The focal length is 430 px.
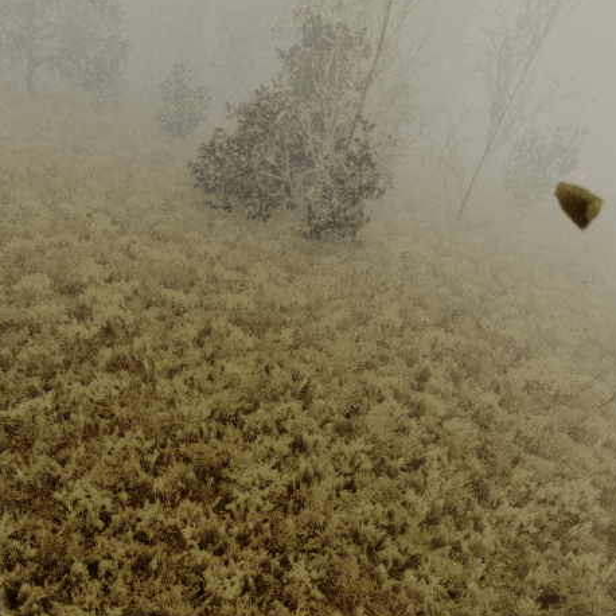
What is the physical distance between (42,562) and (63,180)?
1252cm

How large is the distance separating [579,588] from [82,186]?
1582cm

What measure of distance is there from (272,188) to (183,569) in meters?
12.5

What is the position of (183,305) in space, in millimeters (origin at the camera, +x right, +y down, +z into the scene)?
(-2605, -12, 8922)

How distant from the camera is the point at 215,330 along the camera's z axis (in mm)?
8063

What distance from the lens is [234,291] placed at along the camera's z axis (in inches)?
402

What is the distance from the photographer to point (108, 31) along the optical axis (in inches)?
966

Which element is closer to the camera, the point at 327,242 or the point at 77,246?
the point at 77,246

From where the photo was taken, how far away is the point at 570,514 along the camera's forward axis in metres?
6.44

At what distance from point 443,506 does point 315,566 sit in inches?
83.3

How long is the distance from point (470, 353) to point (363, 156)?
600 cm

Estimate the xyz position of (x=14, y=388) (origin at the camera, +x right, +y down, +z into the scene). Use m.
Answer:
(-3.94, 1.08, 5.53)

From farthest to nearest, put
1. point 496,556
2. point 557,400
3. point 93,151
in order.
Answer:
1. point 93,151
2. point 557,400
3. point 496,556

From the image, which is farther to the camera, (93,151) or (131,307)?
(93,151)

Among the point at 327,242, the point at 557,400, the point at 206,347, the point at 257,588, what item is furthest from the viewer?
the point at 327,242

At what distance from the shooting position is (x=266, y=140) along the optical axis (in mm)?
13632

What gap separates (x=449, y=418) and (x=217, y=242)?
7863 mm

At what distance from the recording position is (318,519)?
508 centimetres

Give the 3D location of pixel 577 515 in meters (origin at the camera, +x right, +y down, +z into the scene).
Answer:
(4.14, 3.22, 6.51)

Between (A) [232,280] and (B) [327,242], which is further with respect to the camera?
(B) [327,242]

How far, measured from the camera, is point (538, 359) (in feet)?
32.5

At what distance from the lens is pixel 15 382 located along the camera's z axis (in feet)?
20.1

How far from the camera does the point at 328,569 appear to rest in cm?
468
